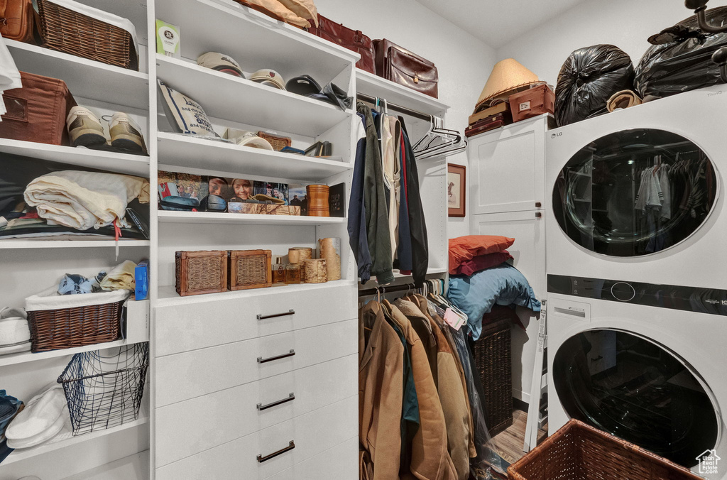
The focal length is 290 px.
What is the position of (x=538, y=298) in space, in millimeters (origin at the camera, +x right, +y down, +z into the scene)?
(1223, 409, 2061)

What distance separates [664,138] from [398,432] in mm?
1739

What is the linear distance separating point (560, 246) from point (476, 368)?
32.4 inches

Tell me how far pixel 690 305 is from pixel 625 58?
1306mm

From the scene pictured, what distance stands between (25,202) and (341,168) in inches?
44.2

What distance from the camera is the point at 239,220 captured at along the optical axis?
50.4 inches

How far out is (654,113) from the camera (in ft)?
4.23

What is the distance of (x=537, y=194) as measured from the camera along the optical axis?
2.01 m

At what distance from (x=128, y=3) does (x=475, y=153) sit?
2253mm

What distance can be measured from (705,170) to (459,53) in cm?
195

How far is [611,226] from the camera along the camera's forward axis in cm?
143

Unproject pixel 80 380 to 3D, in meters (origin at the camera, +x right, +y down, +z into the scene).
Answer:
(-0.97, 0.48, 1.01)

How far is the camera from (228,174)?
1460mm

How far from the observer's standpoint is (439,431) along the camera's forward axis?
1363 mm

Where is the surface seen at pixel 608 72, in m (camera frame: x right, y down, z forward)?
(1.33, -0.91, 1.60)

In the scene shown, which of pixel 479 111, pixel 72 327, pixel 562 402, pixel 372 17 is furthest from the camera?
pixel 479 111

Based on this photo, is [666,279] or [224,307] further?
[666,279]

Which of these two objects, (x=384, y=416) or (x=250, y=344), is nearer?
(x=250, y=344)

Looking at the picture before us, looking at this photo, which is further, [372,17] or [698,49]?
[372,17]

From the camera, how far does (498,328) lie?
6.66 ft

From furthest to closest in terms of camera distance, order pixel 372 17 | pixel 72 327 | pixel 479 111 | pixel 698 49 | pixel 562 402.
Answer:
pixel 479 111 → pixel 372 17 → pixel 562 402 → pixel 698 49 → pixel 72 327

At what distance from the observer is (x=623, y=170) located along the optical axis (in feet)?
4.56

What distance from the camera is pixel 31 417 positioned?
0.92m
